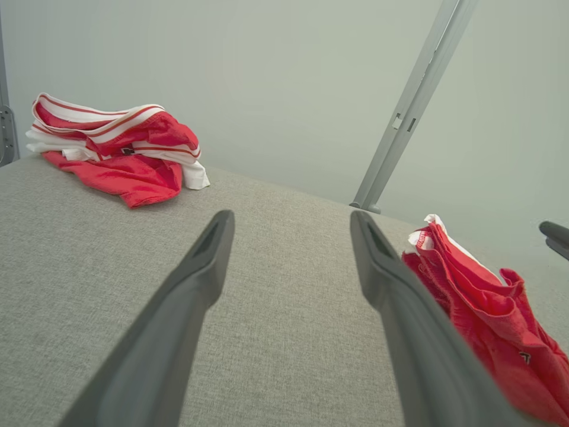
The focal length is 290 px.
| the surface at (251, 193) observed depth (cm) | 40.8 |
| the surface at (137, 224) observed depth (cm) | 29.0 |
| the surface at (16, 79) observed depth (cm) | 61.0 |
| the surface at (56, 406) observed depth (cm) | 15.6 |
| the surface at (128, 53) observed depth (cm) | 59.0 |
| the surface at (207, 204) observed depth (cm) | 35.0 |
